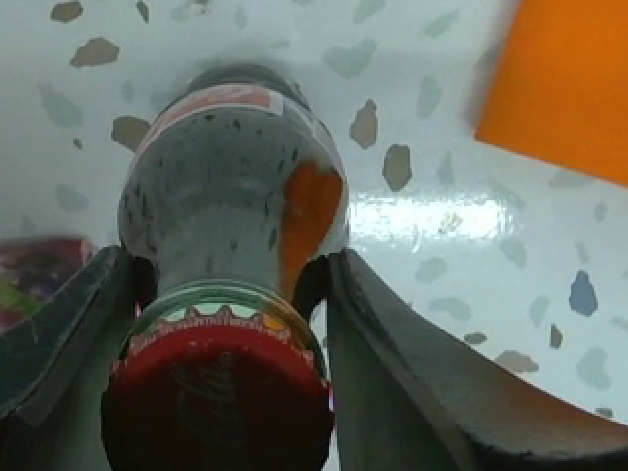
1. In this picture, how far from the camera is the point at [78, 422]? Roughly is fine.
9 cm
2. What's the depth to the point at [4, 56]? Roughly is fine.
31 cm
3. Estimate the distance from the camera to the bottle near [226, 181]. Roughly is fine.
16 cm
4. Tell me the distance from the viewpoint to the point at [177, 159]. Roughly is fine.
16 cm
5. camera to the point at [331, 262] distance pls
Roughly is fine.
14 cm
